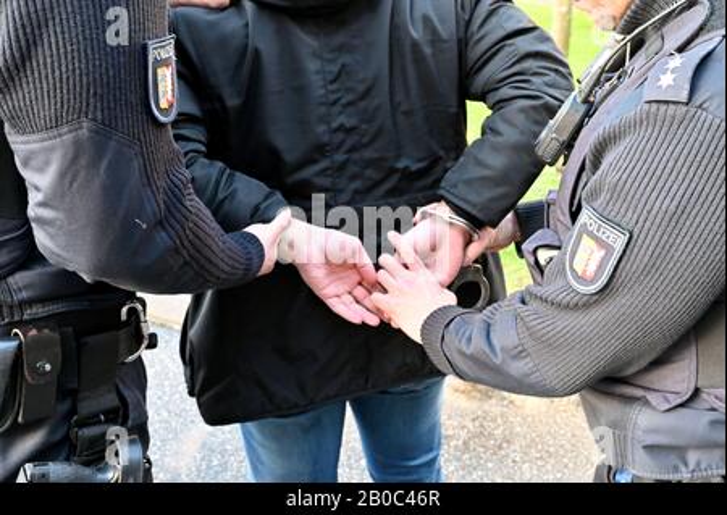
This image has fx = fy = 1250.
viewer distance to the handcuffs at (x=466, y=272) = 2.02 meters.
